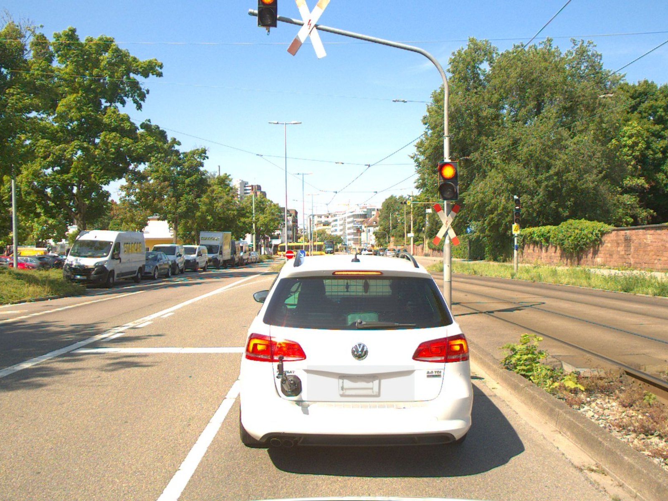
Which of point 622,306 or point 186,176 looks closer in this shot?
point 622,306

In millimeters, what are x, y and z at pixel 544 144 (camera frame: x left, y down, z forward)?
(-16142, -7732, 51401)

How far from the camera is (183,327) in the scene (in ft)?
43.5

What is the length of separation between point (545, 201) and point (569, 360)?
45247 millimetres

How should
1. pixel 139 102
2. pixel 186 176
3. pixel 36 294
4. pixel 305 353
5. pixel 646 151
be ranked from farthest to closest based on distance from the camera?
pixel 646 151 > pixel 186 176 > pixel 139 102 > pixel 36 294 > pixel 305 353

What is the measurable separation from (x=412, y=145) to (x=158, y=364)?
52361 millimetres

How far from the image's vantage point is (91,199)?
33.6 meters

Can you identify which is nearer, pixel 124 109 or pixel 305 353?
pixel 305 353

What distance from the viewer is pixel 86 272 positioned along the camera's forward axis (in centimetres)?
2968

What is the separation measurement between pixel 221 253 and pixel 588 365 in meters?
52.8

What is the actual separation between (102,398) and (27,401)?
0.73 meters

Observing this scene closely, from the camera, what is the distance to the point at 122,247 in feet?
104

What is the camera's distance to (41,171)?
3181 cm

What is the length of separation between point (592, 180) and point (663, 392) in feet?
151

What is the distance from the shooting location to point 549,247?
44.7 meters

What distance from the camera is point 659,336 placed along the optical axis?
1009 centimetres

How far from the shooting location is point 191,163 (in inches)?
2165

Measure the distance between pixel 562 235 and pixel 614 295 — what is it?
22.8m

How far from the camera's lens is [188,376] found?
8107mm

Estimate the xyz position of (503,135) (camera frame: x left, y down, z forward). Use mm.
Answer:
(-13693, -8874, 54192)

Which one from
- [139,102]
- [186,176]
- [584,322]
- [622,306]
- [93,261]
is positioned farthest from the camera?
[186,176]

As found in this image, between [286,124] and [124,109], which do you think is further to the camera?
[286,124]

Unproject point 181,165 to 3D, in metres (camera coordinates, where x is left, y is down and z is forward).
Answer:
(12.43, -6.66, 55.24)
